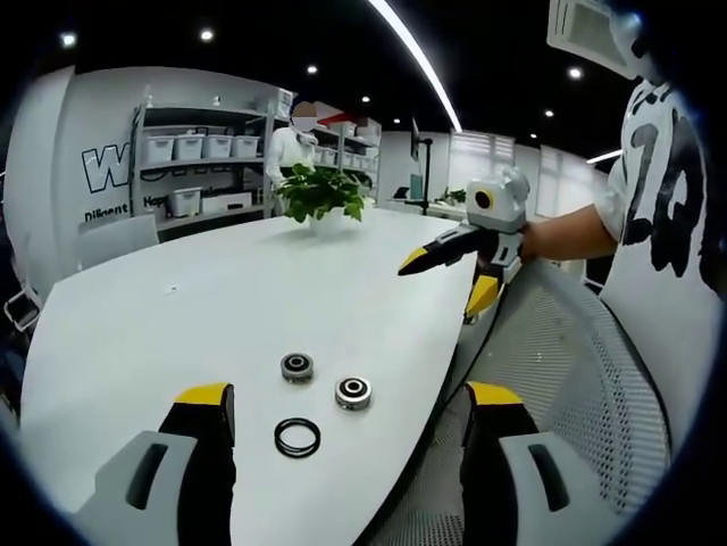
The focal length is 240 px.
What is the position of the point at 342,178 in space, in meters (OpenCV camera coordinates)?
(-0.057, -0.396, 0.913)

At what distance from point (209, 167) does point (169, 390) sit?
2.830 m

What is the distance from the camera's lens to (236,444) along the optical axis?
0.576 ft

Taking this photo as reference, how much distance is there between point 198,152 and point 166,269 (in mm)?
1740

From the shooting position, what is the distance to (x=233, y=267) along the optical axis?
0.612m

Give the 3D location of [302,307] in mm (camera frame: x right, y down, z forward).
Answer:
(-101, 58, 443)

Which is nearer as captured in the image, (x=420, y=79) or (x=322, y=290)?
(x=322, y=290)

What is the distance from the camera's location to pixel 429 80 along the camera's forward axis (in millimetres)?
2268

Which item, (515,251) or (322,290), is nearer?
(515,251)

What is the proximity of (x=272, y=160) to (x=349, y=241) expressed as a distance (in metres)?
1.208

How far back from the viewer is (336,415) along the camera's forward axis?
230 mm

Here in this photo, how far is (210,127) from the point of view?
77.96 inches

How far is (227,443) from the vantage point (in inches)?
2.72

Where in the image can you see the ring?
[297, 437]

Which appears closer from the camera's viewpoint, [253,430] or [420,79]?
[253,430]

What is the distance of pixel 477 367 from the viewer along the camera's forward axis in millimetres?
287

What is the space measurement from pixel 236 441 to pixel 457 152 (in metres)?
5.817

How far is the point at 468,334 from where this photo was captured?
0.363 meters
